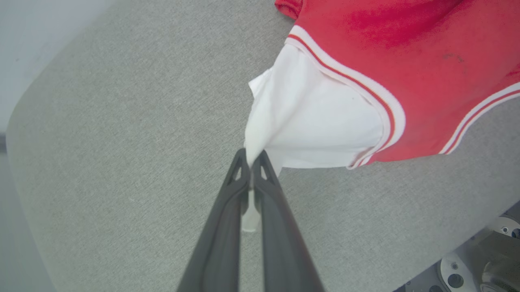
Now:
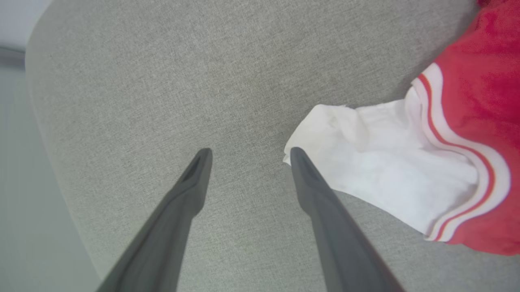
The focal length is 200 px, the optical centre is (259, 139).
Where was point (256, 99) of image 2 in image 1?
[160, 118]
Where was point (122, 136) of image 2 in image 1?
[74, 172]
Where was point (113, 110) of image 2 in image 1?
[67, 154]
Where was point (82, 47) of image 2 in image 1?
[45, 116]
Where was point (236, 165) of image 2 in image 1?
[153, 169]
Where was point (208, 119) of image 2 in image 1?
[130, 141]
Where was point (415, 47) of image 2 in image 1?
[248, 58]
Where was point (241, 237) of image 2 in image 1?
[168, 227]
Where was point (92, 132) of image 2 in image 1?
[53, 176]
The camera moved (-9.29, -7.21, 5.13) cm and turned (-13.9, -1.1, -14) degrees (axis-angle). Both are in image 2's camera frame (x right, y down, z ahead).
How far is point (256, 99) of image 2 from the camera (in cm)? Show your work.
Same point in image 1: (160, 118)
Lens distortion: small
Without the rotation = (160, 118) rotated by (13.9, 1.1, 14) degrees = (172, 42)
Parallax in x = 172 - 256 = -84 px
Pixels from centre = 172 - 259 = -87 px
Depth = (focal length × move right - pixels from centre × move ahead) / parallax = (200 × (-9.29) - (-87) × 5.13) / (-84) = (-1858 - (-446.31)) / (-84) = -1411.69 / (-84) = 16.8 cm
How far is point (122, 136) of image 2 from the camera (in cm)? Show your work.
Same point in image 1: (74, 172)
Lens distortion: too large to triangulate
Depth by eye ≈ 19.4 cm
